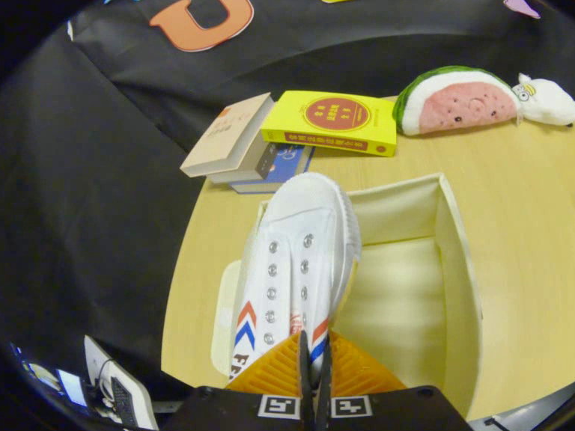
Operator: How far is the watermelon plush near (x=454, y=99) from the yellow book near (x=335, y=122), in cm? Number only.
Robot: 25.8
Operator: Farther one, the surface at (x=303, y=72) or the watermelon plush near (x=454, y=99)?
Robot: surface at (x=303, y=72)
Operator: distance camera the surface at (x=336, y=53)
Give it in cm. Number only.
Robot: 53.7
